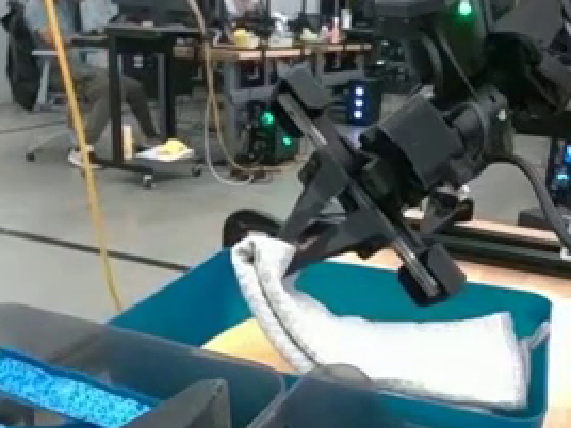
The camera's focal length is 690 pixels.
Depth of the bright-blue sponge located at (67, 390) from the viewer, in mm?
I'd say 301 millimetres.
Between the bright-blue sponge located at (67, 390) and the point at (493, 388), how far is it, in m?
Around 0.215 metres, point to point.
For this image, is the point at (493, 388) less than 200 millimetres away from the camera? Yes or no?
no
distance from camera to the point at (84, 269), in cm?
Maybe 294.5 centimetres.
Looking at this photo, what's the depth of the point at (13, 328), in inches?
15.6 inches from the camera.
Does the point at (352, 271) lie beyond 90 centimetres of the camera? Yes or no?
no
